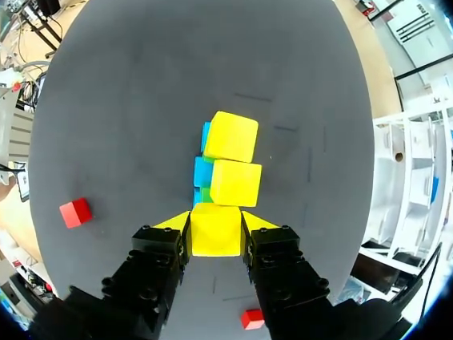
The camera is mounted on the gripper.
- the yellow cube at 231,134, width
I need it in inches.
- 1.3 in
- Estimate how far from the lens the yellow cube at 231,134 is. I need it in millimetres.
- 112 mm
